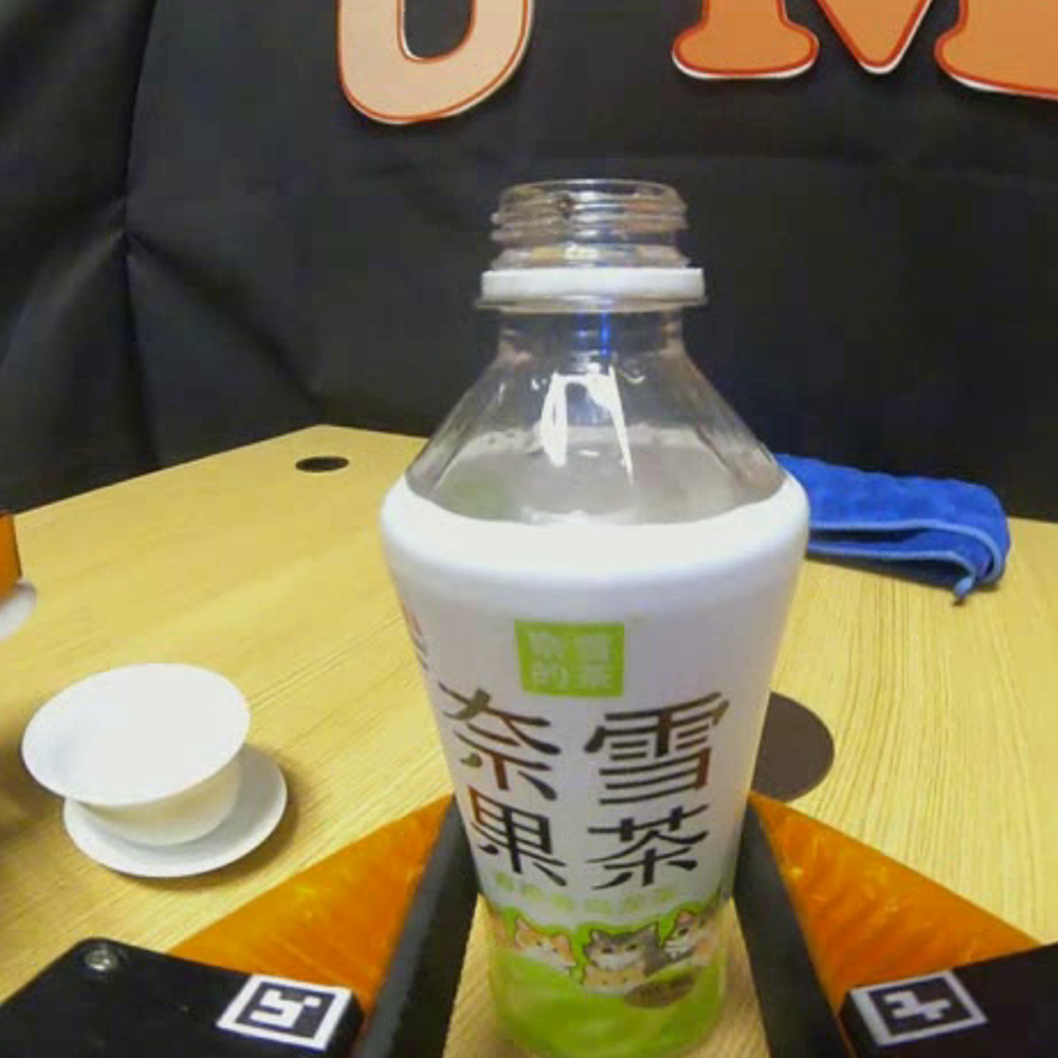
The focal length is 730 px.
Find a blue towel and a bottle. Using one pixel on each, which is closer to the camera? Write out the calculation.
Blue towel: at (919, 524), depth ≈ 46.6 cm
Bottle: at (593, 508), depth ≈ 8.2 cm
Compare the depths: 8.2 < 46.6
Answer: bottle
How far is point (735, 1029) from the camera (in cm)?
15.7
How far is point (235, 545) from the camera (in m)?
0.52
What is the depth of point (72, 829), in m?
0.21
